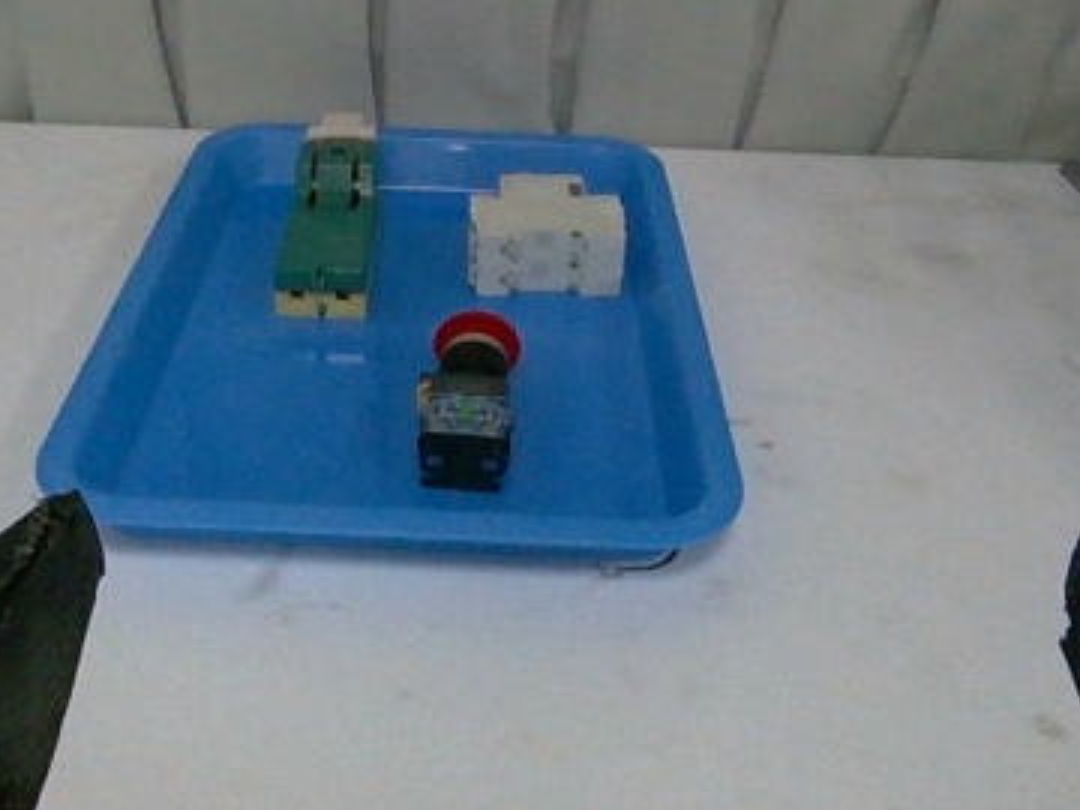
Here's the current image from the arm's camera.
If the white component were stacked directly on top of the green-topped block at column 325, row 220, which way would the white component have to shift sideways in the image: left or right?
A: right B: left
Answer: B
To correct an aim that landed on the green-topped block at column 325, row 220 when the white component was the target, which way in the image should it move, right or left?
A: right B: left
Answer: A
